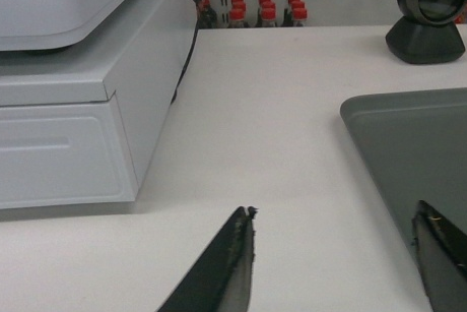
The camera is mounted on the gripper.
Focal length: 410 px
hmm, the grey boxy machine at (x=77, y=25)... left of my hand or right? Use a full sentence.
To reach the grey boxy machine at (x=77, y=25), the hand has to go left.
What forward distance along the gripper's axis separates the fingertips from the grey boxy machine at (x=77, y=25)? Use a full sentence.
Moving straight along its axis, the tool tip reaches the level of the grey boxy machine at (x=77, y=25) after 0.173 m.
